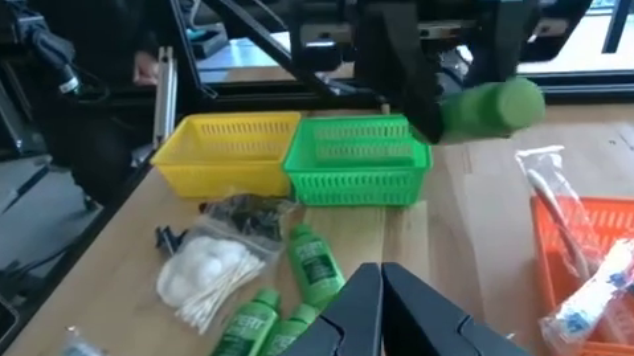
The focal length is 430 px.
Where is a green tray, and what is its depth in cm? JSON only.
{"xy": [376, 176], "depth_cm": 43.1}
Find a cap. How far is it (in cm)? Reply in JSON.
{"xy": [302, 311], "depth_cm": 34.2}
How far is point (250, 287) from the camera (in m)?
0.388
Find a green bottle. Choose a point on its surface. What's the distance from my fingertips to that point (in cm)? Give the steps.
Where the fingertips would meet: pixel (385, 275), depth ~ 10.9 cm
Green bottle: pixel (234, 354), depth ~ 31.0 cm
Ahead = object depth - fingertip depth = 31.0 - 10.9 = 20.1 cm
Right of the fingertips ~ -9.0 cm
Down from the fingertips ~ 9.2 cm
Total distance = sqrt(ahead**2 + right**2 + down**2) = sqrt(20.1**2 + (-9.0)**2 + 9.2**2) = 23.9 cm
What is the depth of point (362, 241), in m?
0.425
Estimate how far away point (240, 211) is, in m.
0.442
